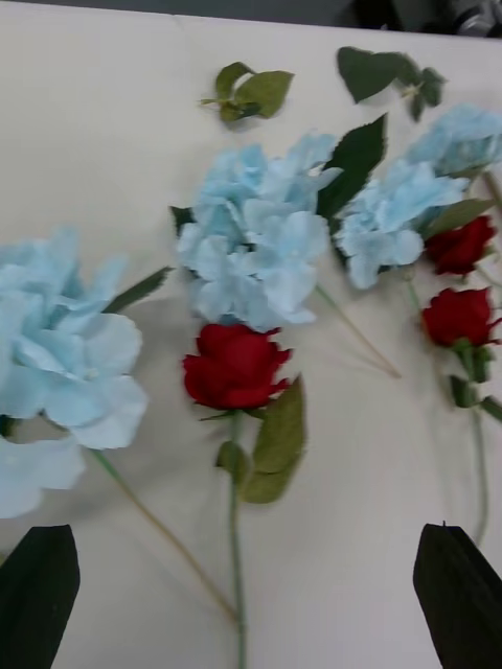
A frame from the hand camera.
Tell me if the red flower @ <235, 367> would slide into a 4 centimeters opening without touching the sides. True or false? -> False.
